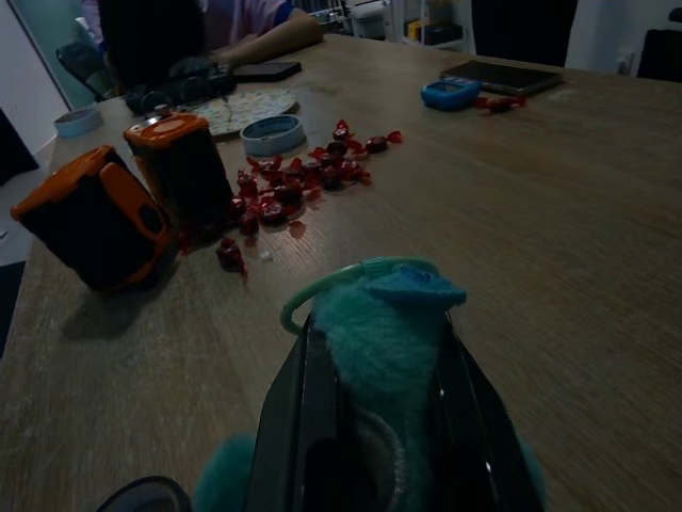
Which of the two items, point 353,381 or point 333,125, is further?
point 333,125

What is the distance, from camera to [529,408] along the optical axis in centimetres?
20.0

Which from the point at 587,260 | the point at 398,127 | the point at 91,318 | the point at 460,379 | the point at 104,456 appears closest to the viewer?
the point at 460,379

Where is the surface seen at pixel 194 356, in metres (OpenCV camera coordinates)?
(-0.093, 0.063, 0.269)

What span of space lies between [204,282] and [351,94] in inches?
16.79

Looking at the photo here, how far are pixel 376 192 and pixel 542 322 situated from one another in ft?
0.65

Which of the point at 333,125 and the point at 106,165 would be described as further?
the point at 333,125

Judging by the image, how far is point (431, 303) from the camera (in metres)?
0.09

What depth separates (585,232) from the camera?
29.0cm

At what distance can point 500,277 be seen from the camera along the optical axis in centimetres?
27.1

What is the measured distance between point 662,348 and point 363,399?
205mm

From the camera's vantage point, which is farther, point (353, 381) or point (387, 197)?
point (387, 197)

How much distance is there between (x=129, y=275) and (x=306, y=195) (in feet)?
0.56

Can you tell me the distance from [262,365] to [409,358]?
19.1cm

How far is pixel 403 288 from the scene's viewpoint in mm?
85

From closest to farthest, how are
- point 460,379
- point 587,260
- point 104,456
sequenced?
1. point 460,379
2. point 104,456
3. point 587,260

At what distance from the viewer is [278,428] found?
0.07 meters

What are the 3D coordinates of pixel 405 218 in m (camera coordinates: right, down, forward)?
(0.050, -0.031, 0.348)

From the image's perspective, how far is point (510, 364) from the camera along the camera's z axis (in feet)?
0.72

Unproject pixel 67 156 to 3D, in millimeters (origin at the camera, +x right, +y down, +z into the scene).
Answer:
(-434, -158, 675)

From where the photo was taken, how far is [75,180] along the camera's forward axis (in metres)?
0.30

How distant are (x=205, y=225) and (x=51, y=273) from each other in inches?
5.77

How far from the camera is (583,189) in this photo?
33.1 cm
